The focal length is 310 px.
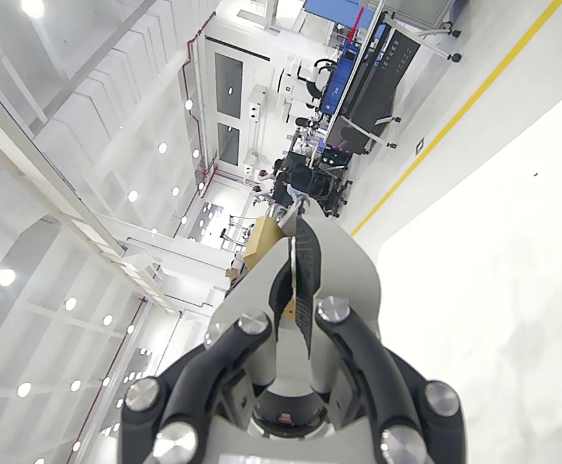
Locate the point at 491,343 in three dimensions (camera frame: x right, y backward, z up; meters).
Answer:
(0.234, -0.337, -0.123)

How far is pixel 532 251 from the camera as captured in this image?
0.323 meters

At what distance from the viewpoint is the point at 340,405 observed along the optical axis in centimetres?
9.9

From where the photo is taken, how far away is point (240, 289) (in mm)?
122

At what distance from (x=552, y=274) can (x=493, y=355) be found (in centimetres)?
10.5

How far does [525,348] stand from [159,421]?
0.353 metres

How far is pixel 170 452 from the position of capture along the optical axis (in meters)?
0.067

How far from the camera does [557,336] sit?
0.872 feet

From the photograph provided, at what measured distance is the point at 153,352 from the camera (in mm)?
7178

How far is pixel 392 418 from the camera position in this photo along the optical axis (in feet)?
0.241

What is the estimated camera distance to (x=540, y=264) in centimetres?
30.8

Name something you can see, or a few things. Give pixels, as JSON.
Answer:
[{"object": "key", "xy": [289, 274]}]

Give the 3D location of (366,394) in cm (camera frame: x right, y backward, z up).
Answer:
(2.3, -8.1, -4.3)
